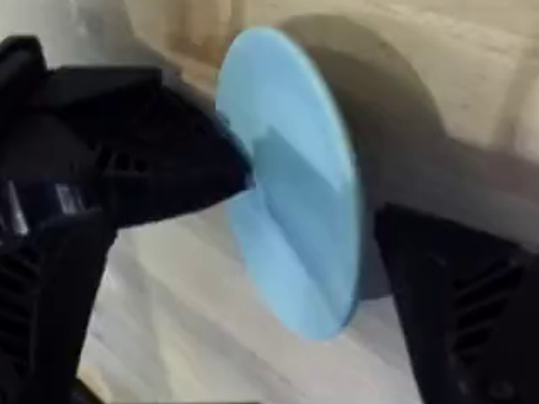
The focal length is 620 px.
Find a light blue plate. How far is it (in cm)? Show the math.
Location: (298, 214)
Endpoints: (276, 31), (310, 337)
Span in pixels = sqrt((310 - 276)^2 + (337 - 31)^2) = 308 px
Actual span ≈ 10.9 cm
Distance from the camera = focal length * actual span / span in pixels = 620 * 10.9 / 308 = 21.9 cm
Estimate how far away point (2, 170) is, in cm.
22.9
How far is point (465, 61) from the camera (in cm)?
18.8
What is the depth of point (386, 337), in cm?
24.3
